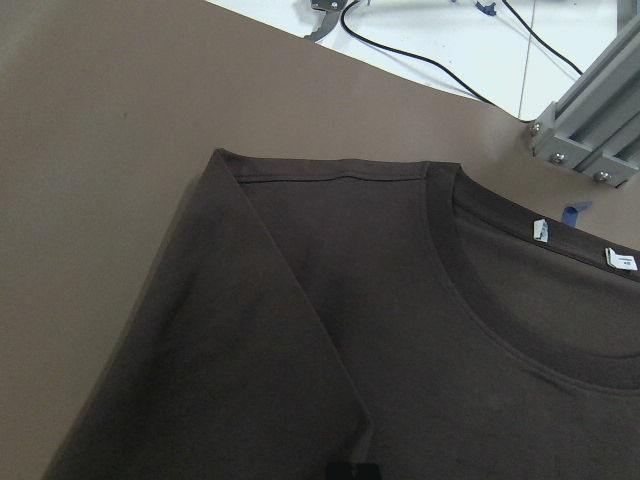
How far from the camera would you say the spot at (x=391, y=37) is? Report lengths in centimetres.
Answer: About 50.8 cm.
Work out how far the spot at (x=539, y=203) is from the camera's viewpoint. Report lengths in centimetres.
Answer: Approximately 30.2 cm.
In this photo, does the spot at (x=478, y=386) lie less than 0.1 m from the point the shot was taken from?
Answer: no
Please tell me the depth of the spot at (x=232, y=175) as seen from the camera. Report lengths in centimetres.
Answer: It's about 26.5 cm away.
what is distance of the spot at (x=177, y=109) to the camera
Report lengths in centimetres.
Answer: About 28.3 cm from the camera.
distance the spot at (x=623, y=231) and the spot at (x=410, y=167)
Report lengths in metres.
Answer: ~0.147 m
